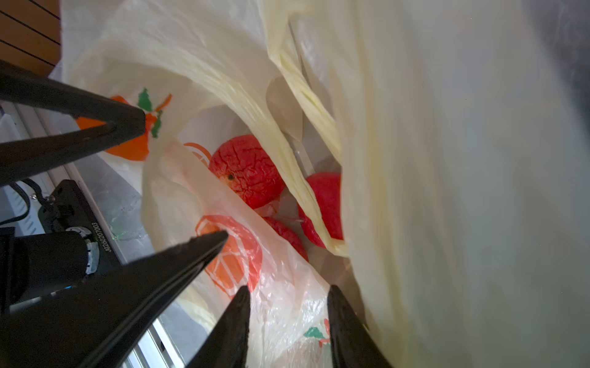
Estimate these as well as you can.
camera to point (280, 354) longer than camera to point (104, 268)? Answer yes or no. No
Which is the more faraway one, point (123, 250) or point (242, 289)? Point (123, 250)
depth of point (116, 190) 27cm
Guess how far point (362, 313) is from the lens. 19cm
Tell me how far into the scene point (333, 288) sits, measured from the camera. 9cm
